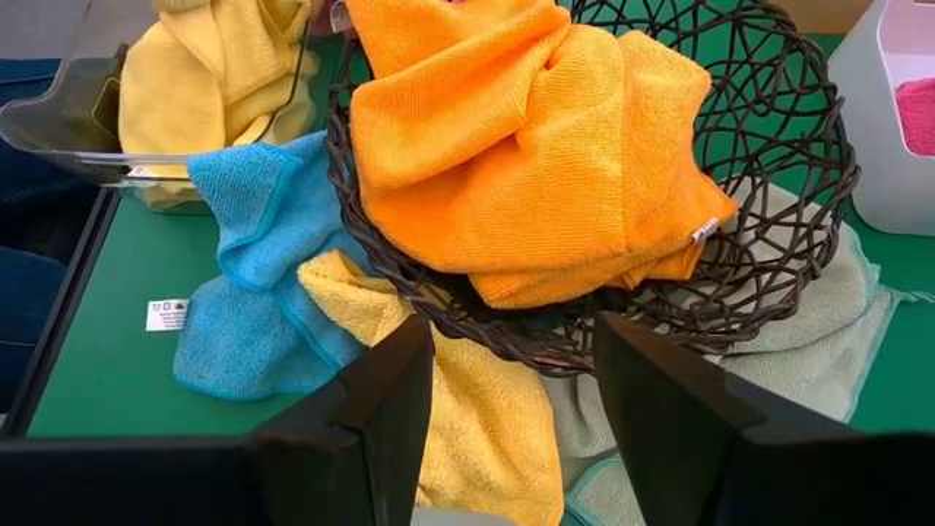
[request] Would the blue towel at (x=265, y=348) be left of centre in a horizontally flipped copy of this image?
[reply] no
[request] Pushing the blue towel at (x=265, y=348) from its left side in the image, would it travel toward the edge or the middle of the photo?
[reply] the middle
